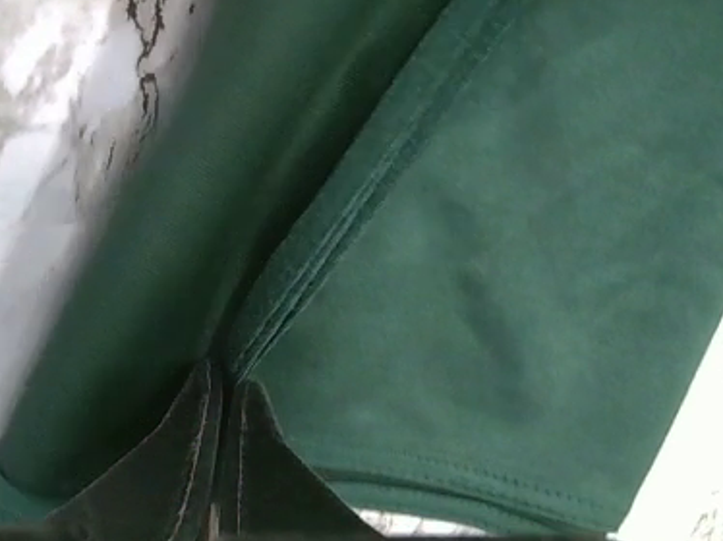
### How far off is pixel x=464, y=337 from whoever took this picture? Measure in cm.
18.4cm

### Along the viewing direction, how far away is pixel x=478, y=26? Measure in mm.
153mm

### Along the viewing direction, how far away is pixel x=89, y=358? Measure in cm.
13.8cm

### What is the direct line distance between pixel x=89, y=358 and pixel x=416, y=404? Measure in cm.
8.1cm

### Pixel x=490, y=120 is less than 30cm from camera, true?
yes

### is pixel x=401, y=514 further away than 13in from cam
no

